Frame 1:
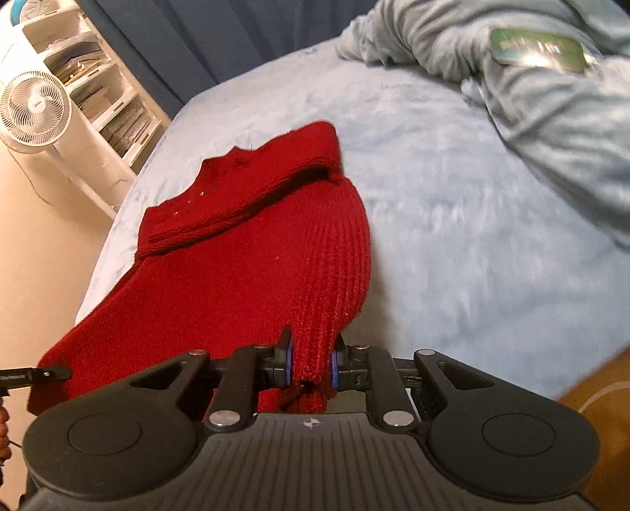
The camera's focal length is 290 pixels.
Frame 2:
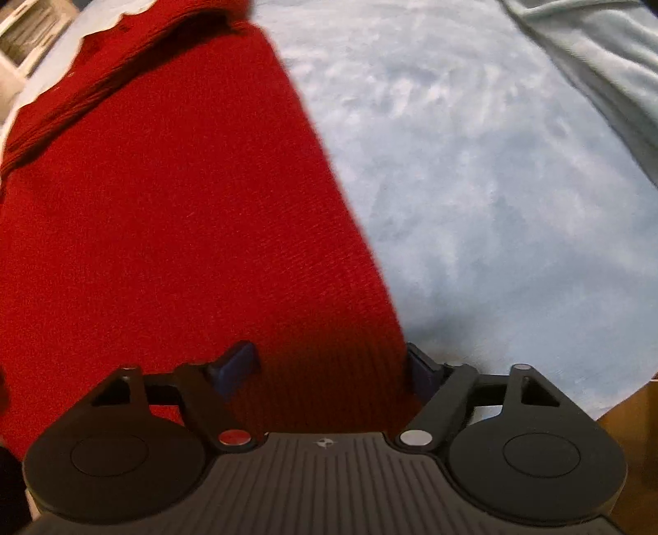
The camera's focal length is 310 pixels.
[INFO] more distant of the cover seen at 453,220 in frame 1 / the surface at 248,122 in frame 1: The surface at 248,122 in frame 1
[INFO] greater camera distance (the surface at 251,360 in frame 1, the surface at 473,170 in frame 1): The surface at 473,170 in frame 1
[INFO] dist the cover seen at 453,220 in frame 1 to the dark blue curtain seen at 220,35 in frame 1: 135.9cm
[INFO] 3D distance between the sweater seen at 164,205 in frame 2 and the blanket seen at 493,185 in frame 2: 20.3cm
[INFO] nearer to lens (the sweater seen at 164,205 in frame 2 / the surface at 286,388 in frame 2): The surface at 286,388 in frame 2
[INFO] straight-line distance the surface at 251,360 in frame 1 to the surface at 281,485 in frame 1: 5.1cm
